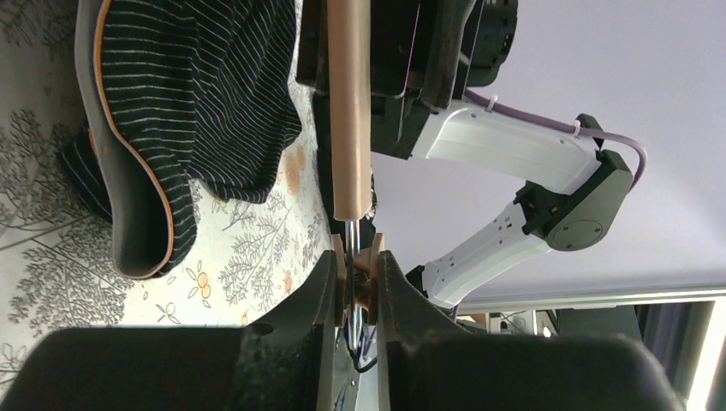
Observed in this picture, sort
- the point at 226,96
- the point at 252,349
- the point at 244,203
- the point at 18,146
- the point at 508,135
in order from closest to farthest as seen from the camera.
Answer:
the point at 252,349, the point at 18,146, the point at 226,96, the point at 244,203, the point at 508,135

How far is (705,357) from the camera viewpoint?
7.118ft

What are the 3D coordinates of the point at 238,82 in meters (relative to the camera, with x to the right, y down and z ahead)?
(-0.096, -0.096, 0.280)

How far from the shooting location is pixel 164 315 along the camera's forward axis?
0.190 metres

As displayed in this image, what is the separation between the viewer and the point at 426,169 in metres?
0.835

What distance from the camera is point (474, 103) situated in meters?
0.343

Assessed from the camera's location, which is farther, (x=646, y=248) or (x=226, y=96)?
(x=646, y=248)

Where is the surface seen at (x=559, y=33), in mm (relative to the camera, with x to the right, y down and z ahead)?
(376, -337, 703)

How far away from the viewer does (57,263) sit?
0.138 meters

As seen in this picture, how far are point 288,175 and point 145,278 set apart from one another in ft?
0.827

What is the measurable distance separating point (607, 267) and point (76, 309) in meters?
1.044

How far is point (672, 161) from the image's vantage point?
778 mm

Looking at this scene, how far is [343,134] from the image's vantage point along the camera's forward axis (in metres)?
0.118

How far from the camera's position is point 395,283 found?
0.103m

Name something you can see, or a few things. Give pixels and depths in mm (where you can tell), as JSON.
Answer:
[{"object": "hanger bar", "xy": [349, 103]}, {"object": "underwear", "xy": [197, 94]}, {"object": "wooden clip", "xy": [358, 276], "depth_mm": 135}]

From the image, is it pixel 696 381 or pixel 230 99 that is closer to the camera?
pixel 230 99

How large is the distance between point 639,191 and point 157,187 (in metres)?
0.964

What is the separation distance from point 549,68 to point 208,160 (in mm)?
725
